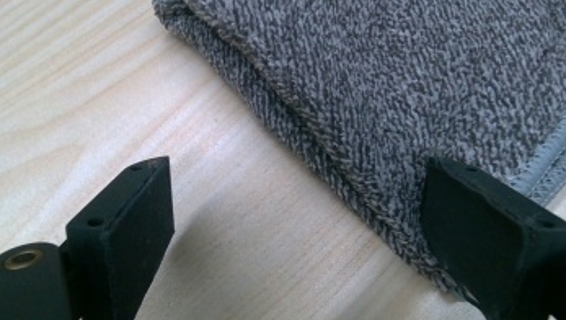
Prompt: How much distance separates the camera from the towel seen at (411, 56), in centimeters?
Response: 10.9 centimeters, roughly.

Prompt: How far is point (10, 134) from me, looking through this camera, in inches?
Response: Roughly 4.9 inches.

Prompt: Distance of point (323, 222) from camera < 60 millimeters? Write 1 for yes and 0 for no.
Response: 0

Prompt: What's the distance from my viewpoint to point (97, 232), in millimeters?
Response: Its depth is about 60 millimeters.

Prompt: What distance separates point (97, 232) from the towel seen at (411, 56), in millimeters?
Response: 97 millimeters

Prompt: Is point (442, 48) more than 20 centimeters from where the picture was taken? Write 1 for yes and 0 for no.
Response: 0

